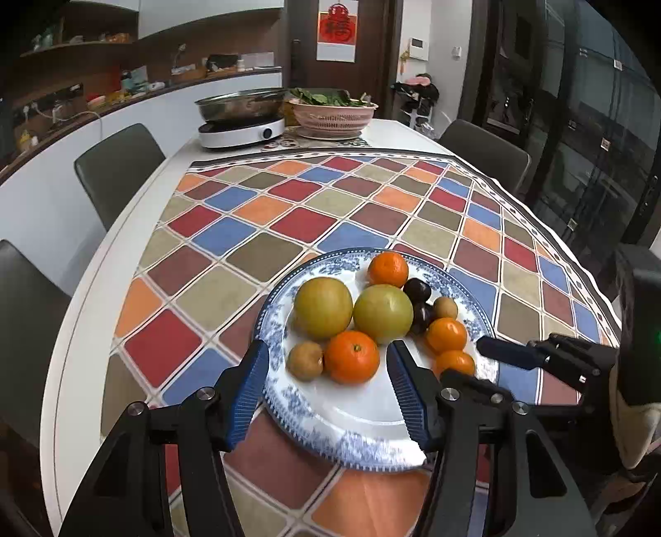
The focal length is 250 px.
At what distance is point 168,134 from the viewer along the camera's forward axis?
4.261 ft

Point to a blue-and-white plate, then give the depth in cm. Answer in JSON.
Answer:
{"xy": [355, 452], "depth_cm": 13.8}

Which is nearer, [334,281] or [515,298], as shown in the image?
[334,281]

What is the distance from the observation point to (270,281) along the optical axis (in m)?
0.255

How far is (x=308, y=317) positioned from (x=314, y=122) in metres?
0.562

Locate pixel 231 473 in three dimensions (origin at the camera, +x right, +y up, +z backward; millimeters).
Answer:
(-67, -134, -129)

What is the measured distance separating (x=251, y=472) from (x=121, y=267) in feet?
0.983

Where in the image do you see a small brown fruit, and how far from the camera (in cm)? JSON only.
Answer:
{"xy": [306, 360], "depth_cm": 17.2}

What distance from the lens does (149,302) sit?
22.6 cm

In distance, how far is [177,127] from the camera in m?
1.293

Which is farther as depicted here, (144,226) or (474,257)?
(144,226)

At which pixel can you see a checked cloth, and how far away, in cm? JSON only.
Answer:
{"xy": [289, 215], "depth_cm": 34.0}

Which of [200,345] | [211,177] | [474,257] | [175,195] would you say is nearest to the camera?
[200,345]

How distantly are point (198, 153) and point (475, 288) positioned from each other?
0.689 meters

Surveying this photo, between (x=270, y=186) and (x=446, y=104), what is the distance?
1892 mm

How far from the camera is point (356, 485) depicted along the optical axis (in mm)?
130

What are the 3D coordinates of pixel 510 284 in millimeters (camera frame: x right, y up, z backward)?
(236, -5, -266)

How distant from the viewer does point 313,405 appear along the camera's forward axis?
0.165 m

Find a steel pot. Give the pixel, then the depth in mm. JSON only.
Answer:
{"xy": [242, 110], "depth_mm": 483}

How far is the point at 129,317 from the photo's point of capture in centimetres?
21.0

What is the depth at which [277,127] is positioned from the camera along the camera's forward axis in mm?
565
